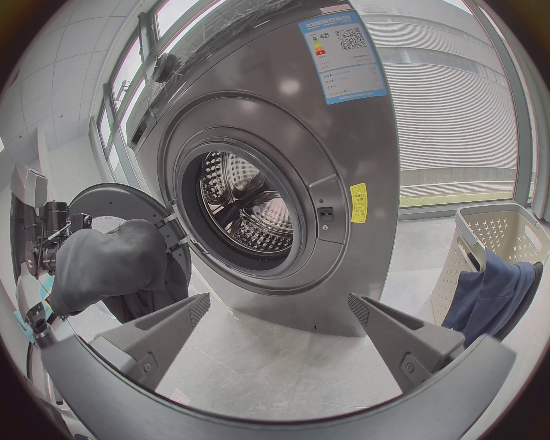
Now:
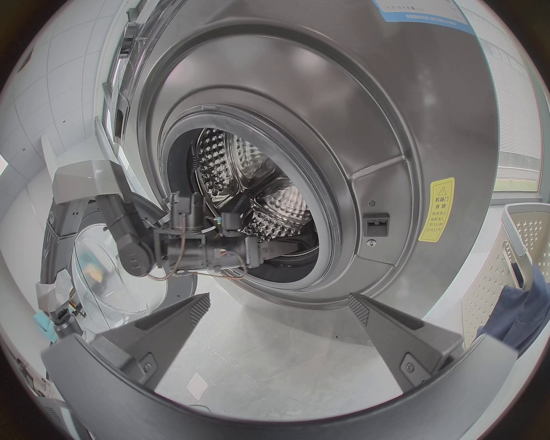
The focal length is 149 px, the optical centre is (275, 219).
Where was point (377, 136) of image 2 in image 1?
[319, 162]
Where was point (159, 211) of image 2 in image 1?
[165, 210]
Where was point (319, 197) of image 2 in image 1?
[290, 197]
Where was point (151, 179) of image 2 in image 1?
[161, 182]
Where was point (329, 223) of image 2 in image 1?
[297, 214]
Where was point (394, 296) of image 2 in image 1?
[350, 272]
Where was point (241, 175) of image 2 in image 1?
[233, 188]
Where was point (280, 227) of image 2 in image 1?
[265, 234]
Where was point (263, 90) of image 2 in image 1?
[260, 133]
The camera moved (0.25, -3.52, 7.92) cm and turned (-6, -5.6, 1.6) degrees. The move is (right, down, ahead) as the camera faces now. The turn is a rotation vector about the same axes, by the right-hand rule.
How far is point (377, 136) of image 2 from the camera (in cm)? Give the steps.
Same point in image 1: (319, 162)
Lens distortion: too large to triangulate
Depth ≈ 7.4 cm
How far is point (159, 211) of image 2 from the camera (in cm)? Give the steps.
Same point in image 1: (165, 210)
Lens distortion: too large to triangulate
Depth ≈ 29.7 cm
